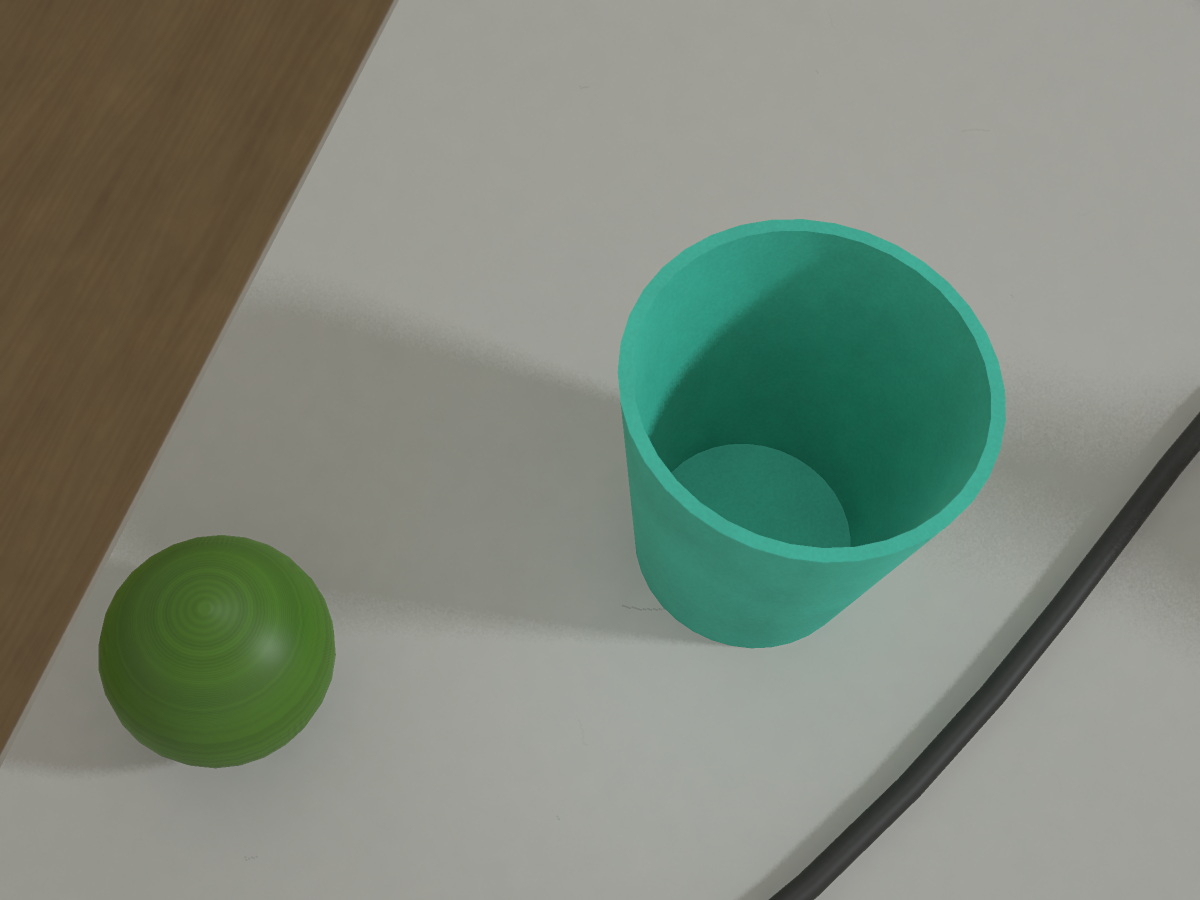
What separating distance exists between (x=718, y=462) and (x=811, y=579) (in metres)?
0.085

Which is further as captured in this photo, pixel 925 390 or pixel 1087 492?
pixel 1087 492

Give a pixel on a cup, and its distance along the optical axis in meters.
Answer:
(798, 423), 0.401 meters

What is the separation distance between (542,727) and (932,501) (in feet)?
0.337

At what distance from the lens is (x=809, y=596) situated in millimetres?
342

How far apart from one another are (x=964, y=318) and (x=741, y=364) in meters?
0.060

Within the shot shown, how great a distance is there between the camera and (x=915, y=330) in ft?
1.173

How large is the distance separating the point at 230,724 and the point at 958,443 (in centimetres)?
16.1

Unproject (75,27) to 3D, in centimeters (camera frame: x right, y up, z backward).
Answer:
(-50.6, 40.8, -159.4)

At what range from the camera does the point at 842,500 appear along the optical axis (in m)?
0.405

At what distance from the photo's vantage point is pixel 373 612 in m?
0.387

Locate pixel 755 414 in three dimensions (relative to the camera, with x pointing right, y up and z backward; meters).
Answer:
(0.038, 0.009, -0.402)

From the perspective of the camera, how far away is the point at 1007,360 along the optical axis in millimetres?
434

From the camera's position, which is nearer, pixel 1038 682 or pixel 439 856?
pixel 439 856

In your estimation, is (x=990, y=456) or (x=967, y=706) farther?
(x=967, y=706)

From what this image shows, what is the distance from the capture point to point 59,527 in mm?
1360

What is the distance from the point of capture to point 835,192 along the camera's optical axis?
0.454 meters

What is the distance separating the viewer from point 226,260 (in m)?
1.490
